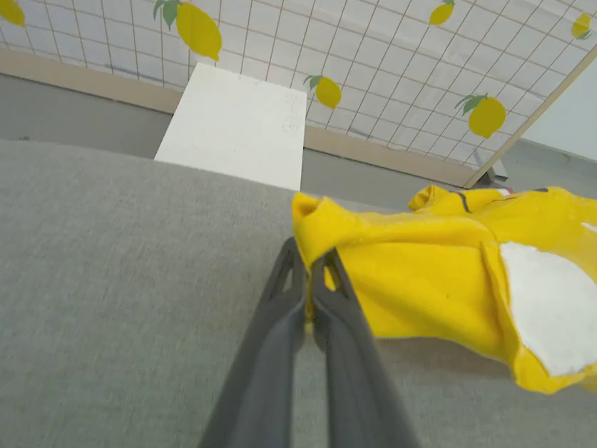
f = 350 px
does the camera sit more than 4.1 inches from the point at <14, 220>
yes
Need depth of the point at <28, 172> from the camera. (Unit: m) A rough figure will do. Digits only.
0.21
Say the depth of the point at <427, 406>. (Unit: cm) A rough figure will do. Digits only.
18
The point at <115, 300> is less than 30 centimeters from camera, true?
yes
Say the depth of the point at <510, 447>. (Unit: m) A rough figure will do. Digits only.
0.17
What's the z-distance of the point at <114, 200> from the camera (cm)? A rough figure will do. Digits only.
21
